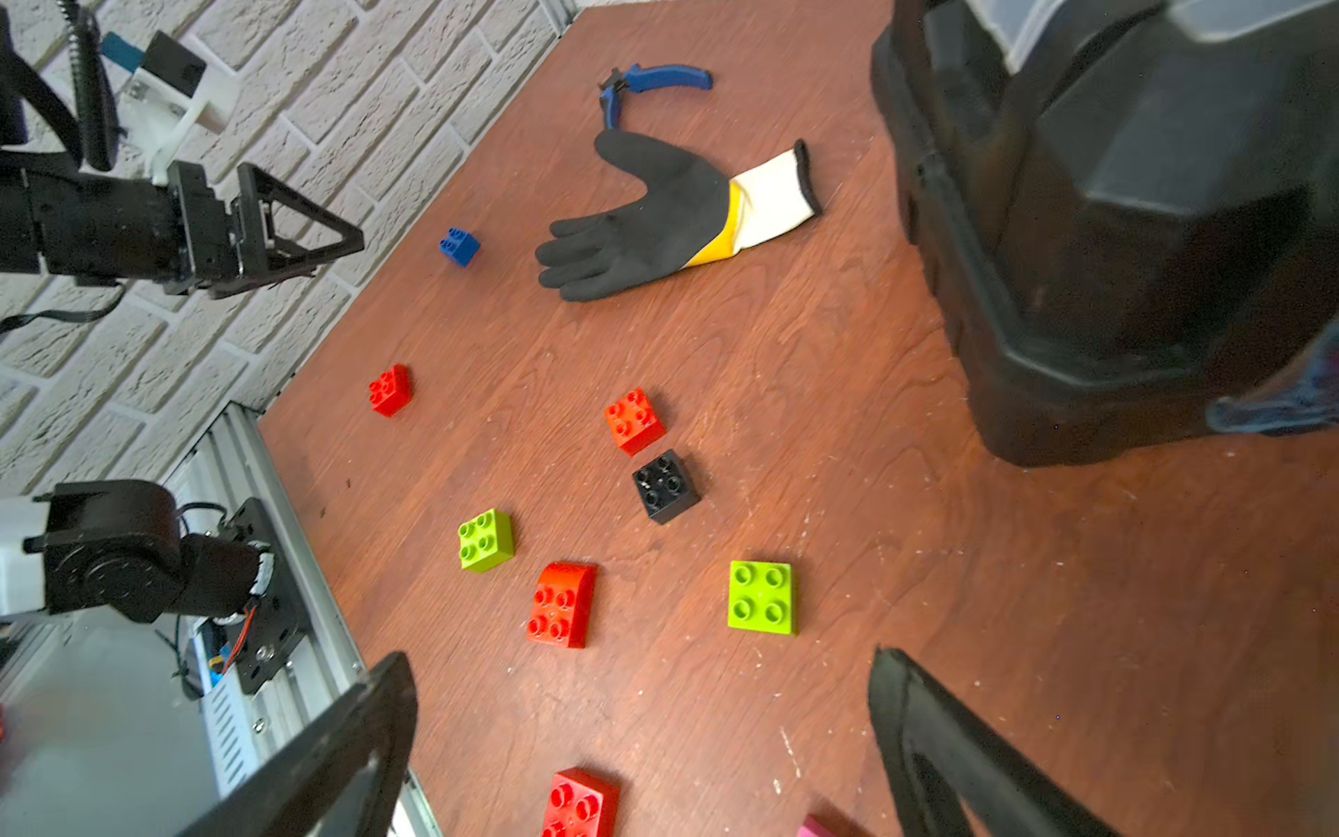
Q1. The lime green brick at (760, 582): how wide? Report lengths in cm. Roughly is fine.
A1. Somewhere near 3 centimetres.

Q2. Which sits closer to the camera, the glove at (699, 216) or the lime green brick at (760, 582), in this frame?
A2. The lime green brick is the nearer one.

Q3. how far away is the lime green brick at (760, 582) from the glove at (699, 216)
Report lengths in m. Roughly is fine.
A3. Around 0.26 metres.

